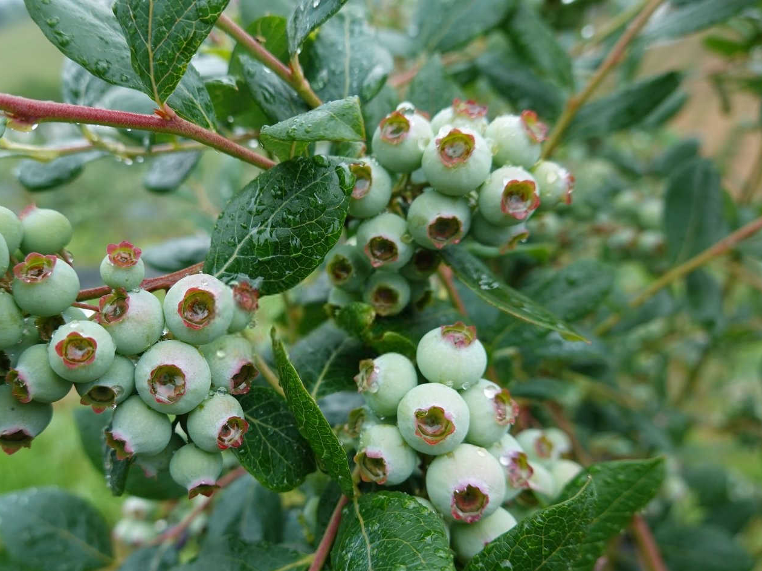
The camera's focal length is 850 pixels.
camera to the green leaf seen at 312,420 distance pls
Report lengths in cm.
12.8 centimeters
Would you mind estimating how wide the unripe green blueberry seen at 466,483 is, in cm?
1.2 centimeters
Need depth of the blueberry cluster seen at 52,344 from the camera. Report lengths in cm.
11.7 centimeters
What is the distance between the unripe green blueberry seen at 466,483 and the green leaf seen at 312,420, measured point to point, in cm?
2.5 centimeters
